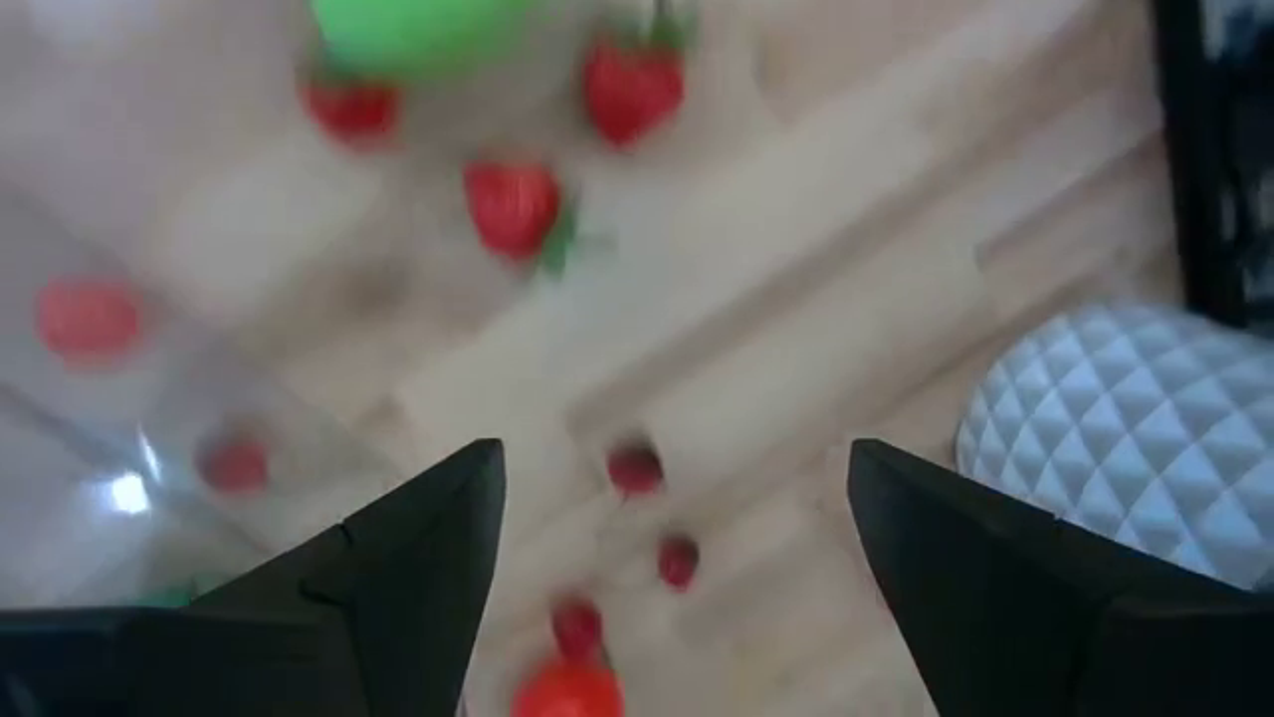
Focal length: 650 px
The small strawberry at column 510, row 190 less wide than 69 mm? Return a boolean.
True

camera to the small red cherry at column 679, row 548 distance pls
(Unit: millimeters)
295 mm.

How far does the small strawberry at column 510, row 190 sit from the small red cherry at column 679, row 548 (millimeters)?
178 mm.

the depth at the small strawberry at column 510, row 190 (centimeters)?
20.1 cm.

